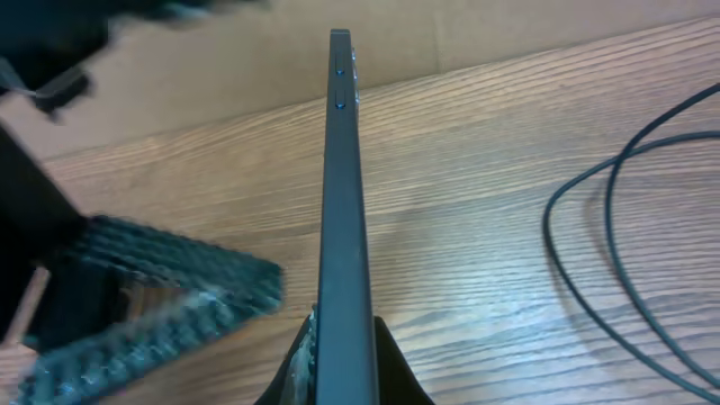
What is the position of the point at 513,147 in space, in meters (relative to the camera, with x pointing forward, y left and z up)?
(0.340, -0.147, 0.050)

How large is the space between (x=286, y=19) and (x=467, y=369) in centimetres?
34.4

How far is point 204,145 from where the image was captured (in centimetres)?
46.2

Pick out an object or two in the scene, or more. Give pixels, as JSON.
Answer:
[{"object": "slim dark-edged smartphone", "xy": [341, 203]}]

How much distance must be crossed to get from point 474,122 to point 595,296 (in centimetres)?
18.8

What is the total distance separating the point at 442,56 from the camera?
1.270 ft

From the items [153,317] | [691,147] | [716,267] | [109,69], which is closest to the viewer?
[153,317]

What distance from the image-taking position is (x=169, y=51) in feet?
1.234

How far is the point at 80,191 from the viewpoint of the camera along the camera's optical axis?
1.616ft

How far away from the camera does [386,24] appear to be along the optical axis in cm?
35.4

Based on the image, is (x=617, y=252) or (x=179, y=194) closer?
(x=617, y=252)

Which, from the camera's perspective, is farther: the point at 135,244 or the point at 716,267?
the point at 716,267

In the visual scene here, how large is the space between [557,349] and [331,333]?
26.4cm

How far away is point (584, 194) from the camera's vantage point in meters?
0.304

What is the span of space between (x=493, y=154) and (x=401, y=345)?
0.192 m

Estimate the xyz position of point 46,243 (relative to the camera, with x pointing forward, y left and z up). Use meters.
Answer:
(0.122, 0.105, -0.014)

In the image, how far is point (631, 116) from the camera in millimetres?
322

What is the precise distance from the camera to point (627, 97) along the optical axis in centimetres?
33.1
